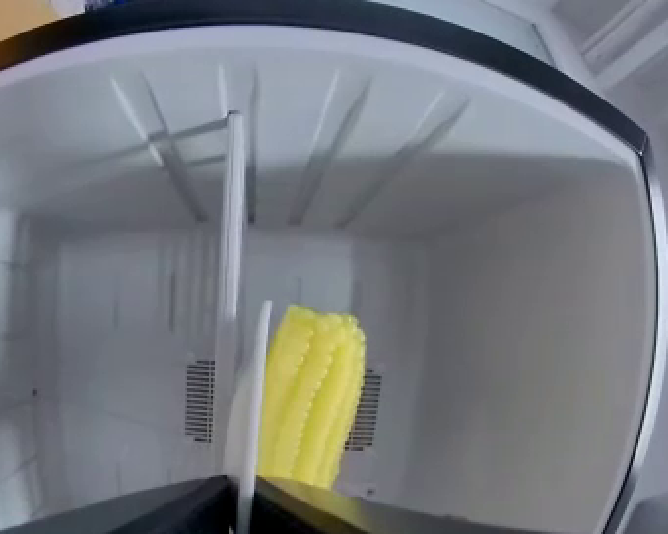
What's the z-distance of the surface at [379, 194] from the camera? Report lengths in centimeters. ~19.4cm
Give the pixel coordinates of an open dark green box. no open dark green box in view
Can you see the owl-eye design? no
how far apart the surface at [306, 219] and the surface at [324, 156]
Report lengths in centimeters. ~9.7cm
